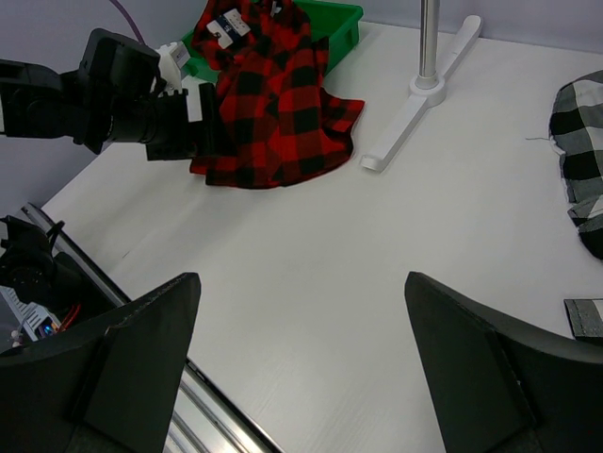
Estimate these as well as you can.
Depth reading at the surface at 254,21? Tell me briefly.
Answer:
26.7 inches from the camera.
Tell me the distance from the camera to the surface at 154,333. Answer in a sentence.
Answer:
The camera is 4.2 inches from the surface at 154,333.
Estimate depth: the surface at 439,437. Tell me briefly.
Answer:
13.9 inches.
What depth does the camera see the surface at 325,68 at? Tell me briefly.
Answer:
Roughly 25.0 inches.
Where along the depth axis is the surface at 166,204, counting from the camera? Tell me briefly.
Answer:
Estimated at 25.0 inches.
